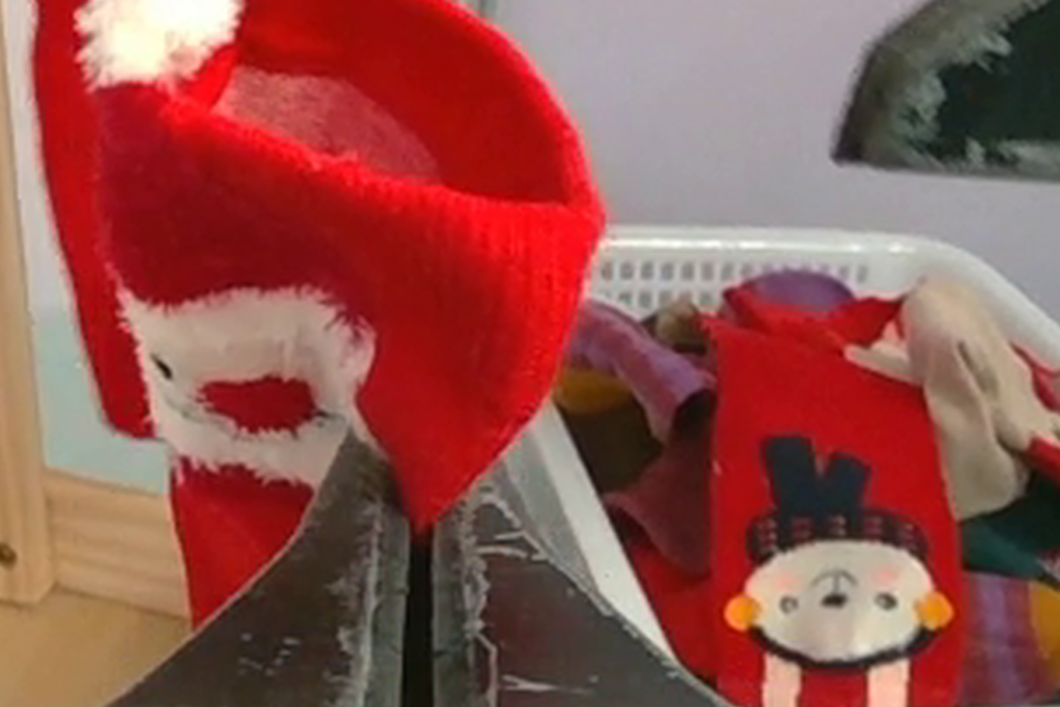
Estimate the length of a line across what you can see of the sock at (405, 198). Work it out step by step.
Physical span ≈ 4.1 cm
Endpoints: (113, 270), (582, 156)
Span in pixels = √((582 - 113)² + (270 - 156)²) = 483 px
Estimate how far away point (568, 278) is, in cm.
10.9
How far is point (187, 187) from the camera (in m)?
0.120
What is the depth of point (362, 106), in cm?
13.8
